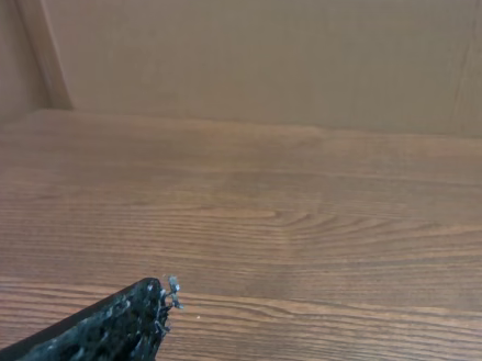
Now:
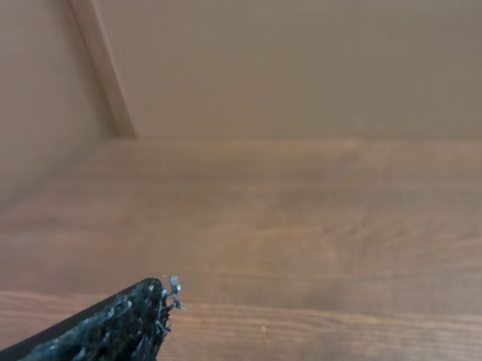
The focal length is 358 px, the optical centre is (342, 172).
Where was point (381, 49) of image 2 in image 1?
[349, 34]
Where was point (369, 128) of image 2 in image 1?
[331, 117]
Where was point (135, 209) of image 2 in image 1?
[59, 183]
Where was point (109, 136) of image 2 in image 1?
[38, 106]
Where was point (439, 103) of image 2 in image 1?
[405, 96]
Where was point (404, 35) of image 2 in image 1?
[373, 21]
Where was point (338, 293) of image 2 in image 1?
[287, 281]
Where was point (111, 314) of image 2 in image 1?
on the gripper
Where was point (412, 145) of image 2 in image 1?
[375, 136]
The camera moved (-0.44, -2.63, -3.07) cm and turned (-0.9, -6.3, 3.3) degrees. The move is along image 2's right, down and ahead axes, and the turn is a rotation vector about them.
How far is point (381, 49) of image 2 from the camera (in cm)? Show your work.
In image 1: (349, 34)
Lens distortion: small
Corrected for the turn = (349, 34) rotated by (0.9, 6.3, -3.3) degrees = (381, 25)
Parallax in y = 25 - 49 = -24 px
Pixels from centre = 25 - 172 = -147 px
Depth = (focal length × move down - pixels from centre × move ahead) / parallax = (358 × (-2.63) - (-147) × (-3.07)) / (-24) = (-941.54 - 451.29) / (-24) = -1392.83 / (-24) = 58.0 cm
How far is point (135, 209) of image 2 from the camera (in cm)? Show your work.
In image 1: (59, 183)
Lens distortion: small
Corrected for the turn = (59, 183) rotated by (0.9, 6.3, -3.3) degrees = (119, 191)
Parallax in y = 191 - 209 = -18 px
Pixels from centre = 191 - 172 = 19 px
Depth = (focal length × move down - pixels from centre × move ahead) / parallax = (358 × (-2.63) - 19 × (-3.07)) / (-18) = (-941.54 - (-58.33)) / (-18) = -883.21 / (-18) = 49.1 cm
